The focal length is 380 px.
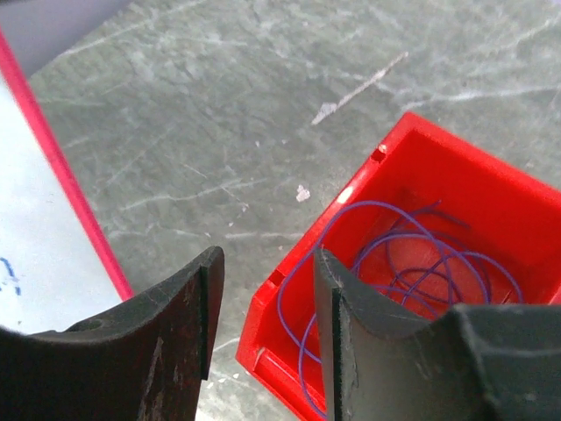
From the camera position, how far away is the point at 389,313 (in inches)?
3.14

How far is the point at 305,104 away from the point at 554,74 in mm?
198

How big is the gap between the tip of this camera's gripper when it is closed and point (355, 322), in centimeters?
7.9

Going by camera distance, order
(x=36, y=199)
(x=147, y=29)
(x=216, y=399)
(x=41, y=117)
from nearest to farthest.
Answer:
1. (x=41, y=117)
2. (x=36, y=199)
3. (x=216, y=399)
4. (x=147, y=29)

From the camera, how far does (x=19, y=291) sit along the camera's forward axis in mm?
223

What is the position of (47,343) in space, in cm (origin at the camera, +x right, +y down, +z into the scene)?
(-2.6, 1.5, 4.2)

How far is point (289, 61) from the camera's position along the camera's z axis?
35.5 centimetres

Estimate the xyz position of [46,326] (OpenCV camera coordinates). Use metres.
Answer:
(-0.146, 0.073, 0.237)

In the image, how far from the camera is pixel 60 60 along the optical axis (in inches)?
16.69

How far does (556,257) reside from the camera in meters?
0.202

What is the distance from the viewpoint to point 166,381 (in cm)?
7.5

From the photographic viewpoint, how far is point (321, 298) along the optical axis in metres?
0.111

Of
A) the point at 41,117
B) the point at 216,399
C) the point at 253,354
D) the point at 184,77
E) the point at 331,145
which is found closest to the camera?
the point at 41,117

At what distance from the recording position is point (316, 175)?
1.009ft

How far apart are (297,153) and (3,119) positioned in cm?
20.5

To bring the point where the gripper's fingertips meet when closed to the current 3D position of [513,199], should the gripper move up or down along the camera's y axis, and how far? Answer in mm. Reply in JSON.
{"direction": "up", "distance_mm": 24}

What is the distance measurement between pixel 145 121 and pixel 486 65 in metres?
0.307

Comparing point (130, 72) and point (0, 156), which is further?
point (130, 72)

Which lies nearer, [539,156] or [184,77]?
[539,156]

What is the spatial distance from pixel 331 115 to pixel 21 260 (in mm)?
245

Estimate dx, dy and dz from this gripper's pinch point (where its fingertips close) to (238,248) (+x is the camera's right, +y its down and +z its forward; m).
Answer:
(-0.028, 0.012, 0.150)

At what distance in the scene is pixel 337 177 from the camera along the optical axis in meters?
0.303

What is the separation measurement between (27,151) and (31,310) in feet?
0.376

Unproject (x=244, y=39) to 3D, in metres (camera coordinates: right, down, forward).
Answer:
(-0.036, -0.171, 0.377)

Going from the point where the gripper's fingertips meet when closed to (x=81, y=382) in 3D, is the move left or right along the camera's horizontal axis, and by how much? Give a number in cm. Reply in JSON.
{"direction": "left", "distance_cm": 2.2}

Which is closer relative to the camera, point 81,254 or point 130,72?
point 81,254

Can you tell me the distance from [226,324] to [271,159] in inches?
5.42
